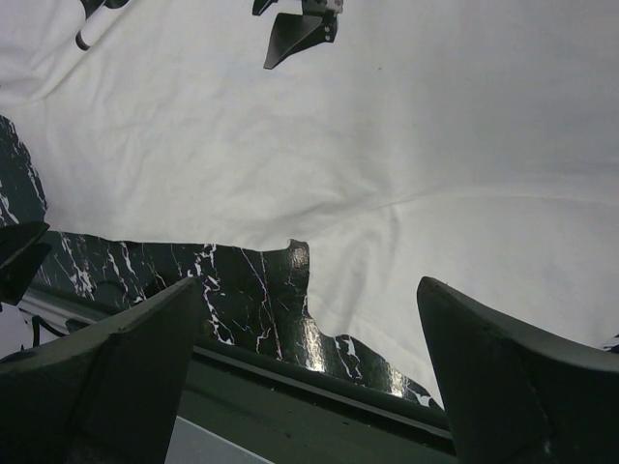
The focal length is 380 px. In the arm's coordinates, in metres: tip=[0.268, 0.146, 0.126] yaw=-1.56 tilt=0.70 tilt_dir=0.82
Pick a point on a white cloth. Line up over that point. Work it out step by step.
White cloth: pixel (439, 144)
Where the gripper would land: (405, 205)
Gap right in the picture: about 0.016 m
Gap up in the picture: about 0.040 m
Picture right, in the arm's axes = (cos(yaw), sin(yaw)) = (cos(-1.56), sin(-1.56)) = (0.011, -1.000)
Picture up, in the arm's axes = (-sin(yaw), cos(yaw)) = (1.000, 0.011)
Move = gap right * picture right + gap up * picture up = 0.016 * (0.011, -1.000) + 0.040 * (1.000, 0.011) = (0.040, -0.016) m
Goal = tip + move = (0.268, 0.146) + (0.040, -0.016) = (0.308, 0.130) m
Distance to move = sqrt(0.040^2 + (-0.016)^2) = 0.043 m
Lined up already (within 0.02 m)? 0.043 >= 0.02, so no
